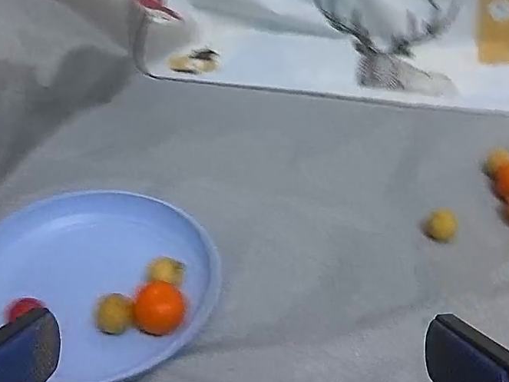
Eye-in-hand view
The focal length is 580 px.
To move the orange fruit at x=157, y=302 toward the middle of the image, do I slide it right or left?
right

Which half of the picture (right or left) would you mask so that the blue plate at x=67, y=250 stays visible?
right

